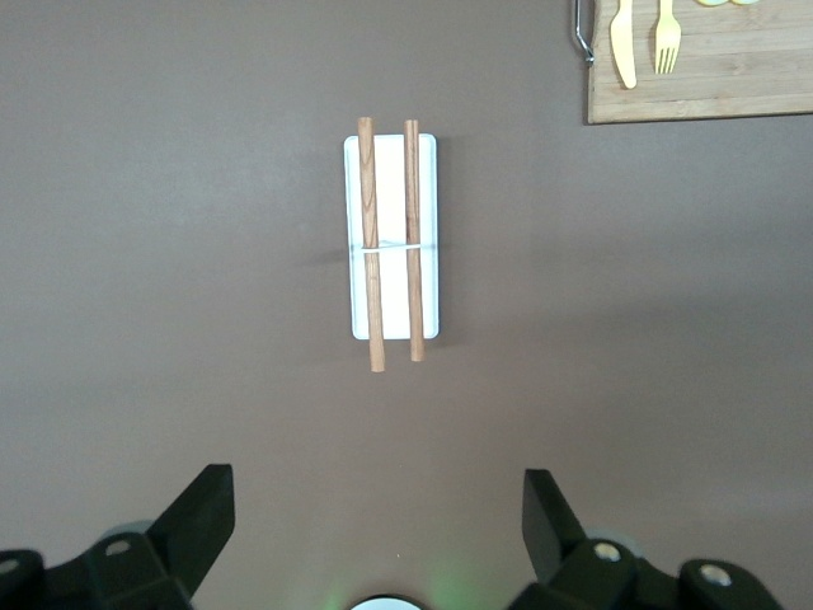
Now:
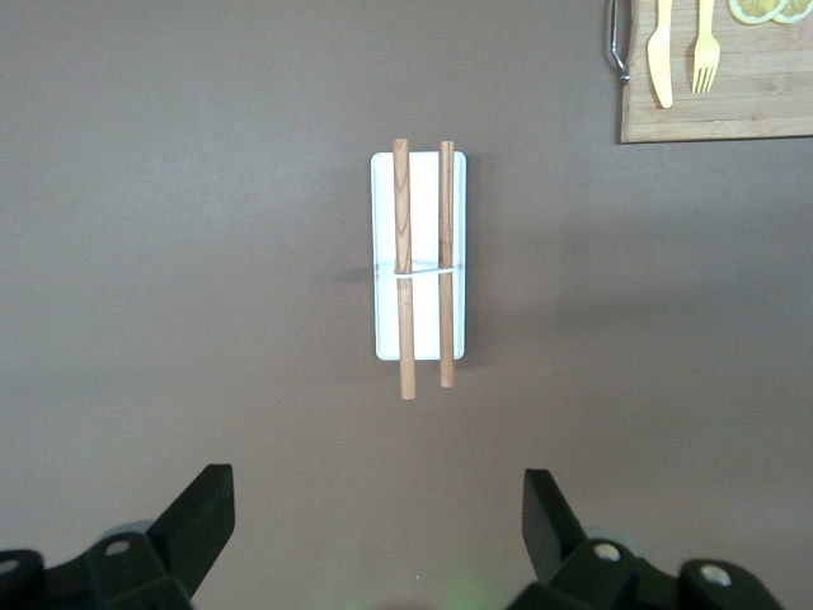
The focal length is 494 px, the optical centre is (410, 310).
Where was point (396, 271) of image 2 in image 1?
[364, 246]
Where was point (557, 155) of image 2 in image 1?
[525, 137]
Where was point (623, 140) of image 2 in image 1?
[589, 121]
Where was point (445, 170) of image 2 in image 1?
[409, 149]
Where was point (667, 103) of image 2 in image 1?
[631, 84]
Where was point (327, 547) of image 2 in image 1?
[309, 526]
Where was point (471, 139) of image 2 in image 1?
[442, 122]
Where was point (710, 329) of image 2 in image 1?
[681, 307]
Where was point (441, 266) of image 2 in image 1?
[408, 242]
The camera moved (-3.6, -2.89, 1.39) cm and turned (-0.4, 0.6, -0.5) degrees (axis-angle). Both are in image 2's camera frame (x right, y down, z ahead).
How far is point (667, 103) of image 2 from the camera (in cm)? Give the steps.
Match in image 1: (631, 84)
Lens distortion: small
Without the rotation = (631, 84) rotated by (0.4, -0.6, 0.5) degrees = (627, 83)
Shift in x = 627 - 667 = -40 px
Pixels from centre = 627 - 410 = 217 px
Depth = (focal length × move right - pixels from centre × move ahead) / shift = (494 × (-3.6) - 217 × 1.39) / (-40) = (-1778.4 - 301.63) / (-40) = -2080.03 / (-40) = 52.0 cm
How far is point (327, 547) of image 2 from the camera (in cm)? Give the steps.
Match in image 1: (309, 526)
Lens distortion: small
Without the rotation = (309, 526) rotated by (0.4, -0.6, 0.5) degrees = (302, 521)
Shift in y = 521 - 547 = -26 px
Pixels from centre = 521 - 310 = 211 px
Depth = (focal length × move down - pixels from centre × move ahead) / shift = (494 × (-2.89) - 211 × 1.39) / (-26) = (-1427.66 - 293.29) / (-26) = -1720.95 / (-26) = 66.2 cm
